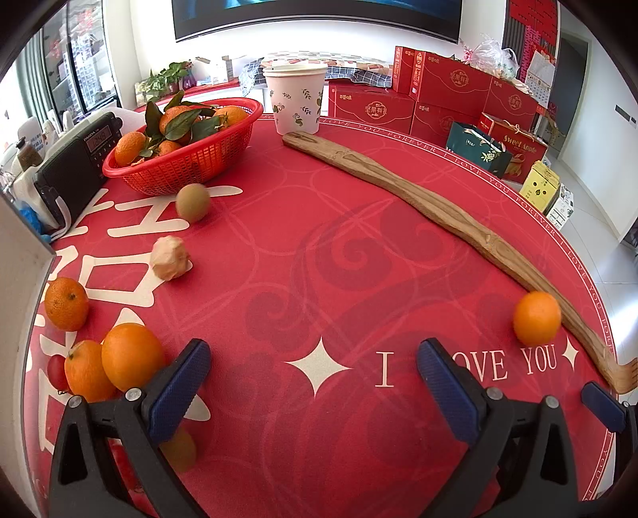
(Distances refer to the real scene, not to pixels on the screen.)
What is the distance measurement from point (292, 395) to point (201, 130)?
0.196m

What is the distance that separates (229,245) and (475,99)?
4.545 feet

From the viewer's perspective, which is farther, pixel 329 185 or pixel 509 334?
pixel 329 185

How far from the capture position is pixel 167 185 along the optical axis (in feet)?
0.550

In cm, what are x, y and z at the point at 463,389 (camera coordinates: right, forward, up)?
(5.2, 6.7, -4.1)

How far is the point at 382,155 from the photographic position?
22.5cm

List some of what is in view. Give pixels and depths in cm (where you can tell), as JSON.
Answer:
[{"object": "round red table", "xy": [319, 259], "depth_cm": 14.6}, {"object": "small red fruit", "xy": [55, 372]}, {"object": "back scratcher", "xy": [438, 207], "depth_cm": 16.4}, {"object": "paper cup", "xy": [296, 99], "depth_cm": 20.9}, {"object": "kiwi", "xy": [193, 202], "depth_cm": 15.0}, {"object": "black radio", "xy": [75, 163]}]

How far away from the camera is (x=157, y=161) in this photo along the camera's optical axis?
136mm

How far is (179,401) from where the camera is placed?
0.244 feet

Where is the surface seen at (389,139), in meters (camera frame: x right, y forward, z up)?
(0.092, 0.254, 0.160)

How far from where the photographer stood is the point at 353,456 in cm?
8.4

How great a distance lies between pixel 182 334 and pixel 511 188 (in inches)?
13.95

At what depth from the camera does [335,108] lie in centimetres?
100.3

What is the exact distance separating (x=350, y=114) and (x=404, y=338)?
1215 mm

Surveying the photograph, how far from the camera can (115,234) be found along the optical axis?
165mm

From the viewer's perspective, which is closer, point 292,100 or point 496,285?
point 496,285

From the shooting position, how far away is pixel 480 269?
14.1 cm

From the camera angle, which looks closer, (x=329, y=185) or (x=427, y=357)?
(x=427, y=357)
